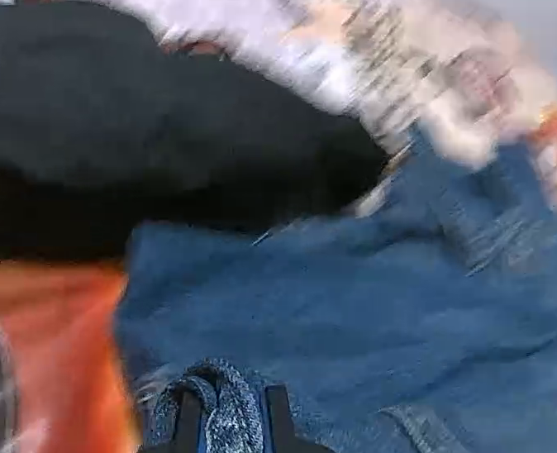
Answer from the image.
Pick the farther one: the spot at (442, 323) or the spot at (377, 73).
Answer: the spot at (377, 73)
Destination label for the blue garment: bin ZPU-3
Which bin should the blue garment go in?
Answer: The blue garment should go in bin ZPU-3.
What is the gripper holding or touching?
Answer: Blue denim-like fabric
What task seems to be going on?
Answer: Picking up or sorting clothes
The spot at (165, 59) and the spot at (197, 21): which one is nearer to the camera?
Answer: the spot at (165, 59)
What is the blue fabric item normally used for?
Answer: It looks like a garment, which is normally worn as clothing.
